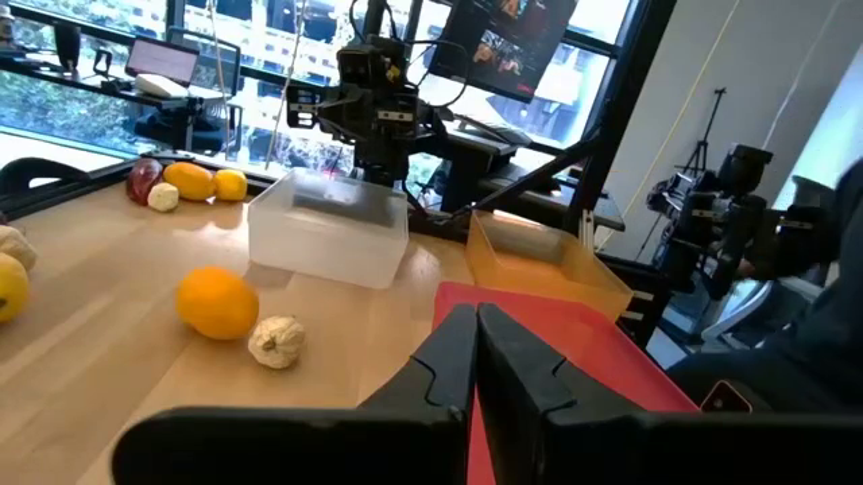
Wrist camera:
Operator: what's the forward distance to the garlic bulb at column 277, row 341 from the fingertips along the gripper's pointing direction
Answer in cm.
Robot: 19.3 cm
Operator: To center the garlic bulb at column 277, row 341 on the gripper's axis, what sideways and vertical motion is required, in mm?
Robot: left 133 mm / down 128 mm
